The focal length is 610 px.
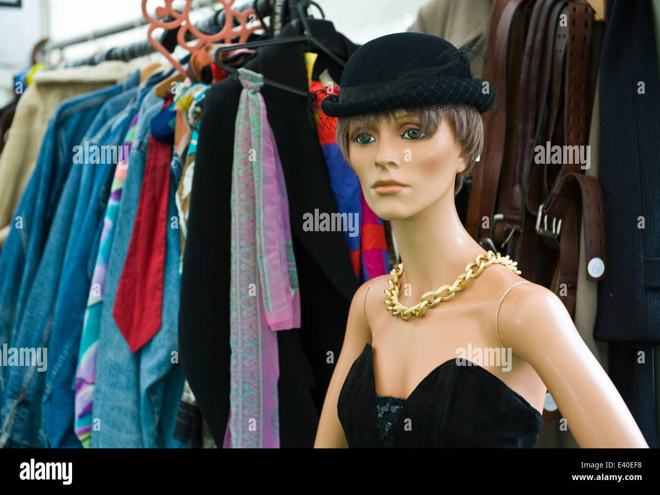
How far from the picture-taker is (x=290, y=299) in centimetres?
134

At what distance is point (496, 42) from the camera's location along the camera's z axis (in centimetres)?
144

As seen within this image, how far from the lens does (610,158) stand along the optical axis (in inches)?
49.6

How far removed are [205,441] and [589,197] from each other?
105 centimetres

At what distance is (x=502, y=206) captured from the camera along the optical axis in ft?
4.62

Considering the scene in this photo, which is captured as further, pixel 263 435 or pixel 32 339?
pixel 32 339

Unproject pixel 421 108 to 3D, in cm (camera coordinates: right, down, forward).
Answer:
(13, -19, 84)

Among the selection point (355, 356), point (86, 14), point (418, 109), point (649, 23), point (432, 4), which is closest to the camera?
point (418, 109)

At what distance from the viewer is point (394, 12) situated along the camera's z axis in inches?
78.8

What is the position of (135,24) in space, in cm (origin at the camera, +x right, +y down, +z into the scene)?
(-73, -84, 228)

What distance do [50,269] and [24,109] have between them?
74cm

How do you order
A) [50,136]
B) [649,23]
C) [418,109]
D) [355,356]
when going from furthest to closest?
[50,136], [649,23], [355,356], [418,109]

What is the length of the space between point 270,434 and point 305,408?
95mm

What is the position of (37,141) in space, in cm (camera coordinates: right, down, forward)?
(-108, -39, 224)

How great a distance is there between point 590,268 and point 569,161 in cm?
24

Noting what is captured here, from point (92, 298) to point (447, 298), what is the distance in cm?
116

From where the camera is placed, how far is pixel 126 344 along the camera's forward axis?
5.23 ft

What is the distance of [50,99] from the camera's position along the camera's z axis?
225cm

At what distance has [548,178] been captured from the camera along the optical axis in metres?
1.39

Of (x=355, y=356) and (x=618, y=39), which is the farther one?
(x=618, y=39)

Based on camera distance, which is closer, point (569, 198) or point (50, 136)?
point (569, 198)

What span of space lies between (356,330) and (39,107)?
1.76 metres

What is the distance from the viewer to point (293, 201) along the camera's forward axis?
1.46 m
